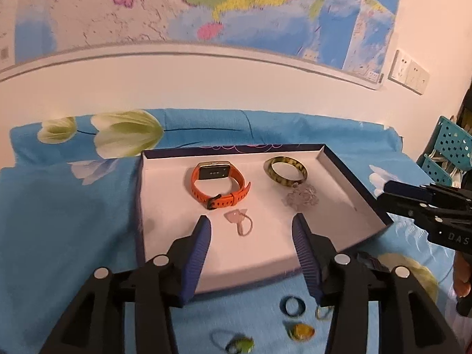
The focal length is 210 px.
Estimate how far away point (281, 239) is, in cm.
22.4
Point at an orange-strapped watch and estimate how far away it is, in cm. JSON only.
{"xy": [215, 169], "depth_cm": 26.6}
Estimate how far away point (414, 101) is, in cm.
53.7
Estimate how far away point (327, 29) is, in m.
0.316
